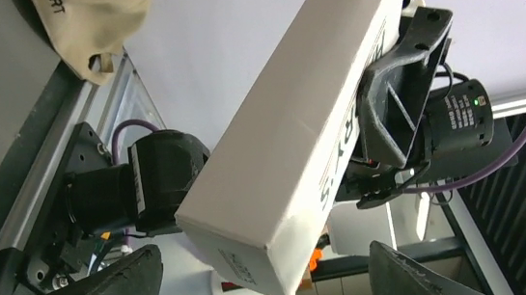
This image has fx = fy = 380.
Straight-line range from the fingertips to the box seen at <254, 210>: 4.2 centimeters.
